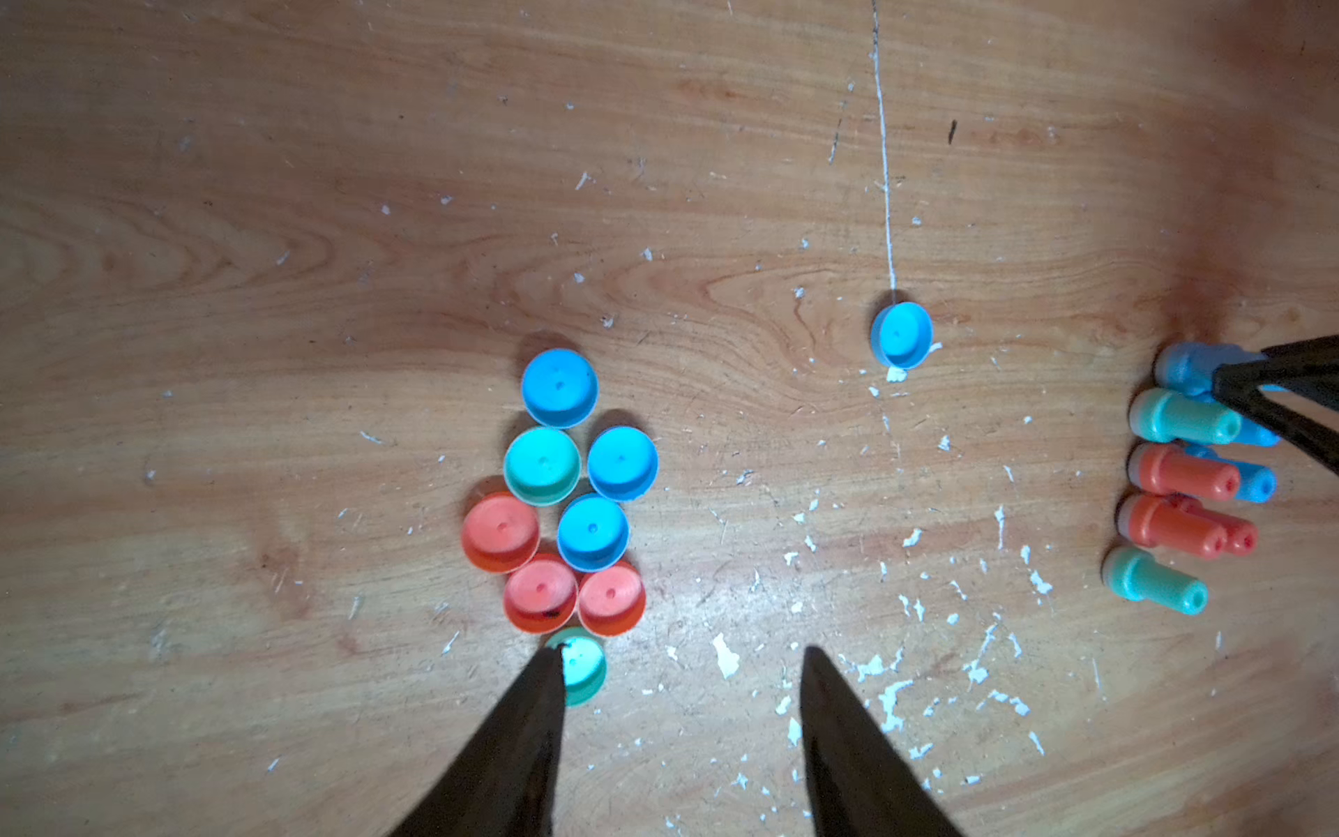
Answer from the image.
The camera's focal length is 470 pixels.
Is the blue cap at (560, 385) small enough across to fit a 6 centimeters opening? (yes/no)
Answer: Yes.
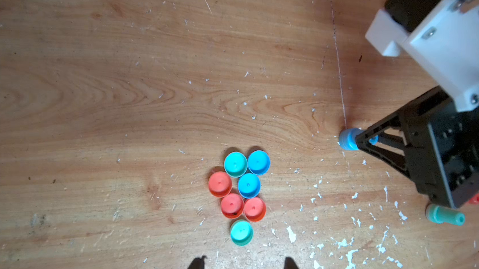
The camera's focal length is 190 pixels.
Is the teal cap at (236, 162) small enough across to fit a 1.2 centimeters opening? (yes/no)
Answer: No.
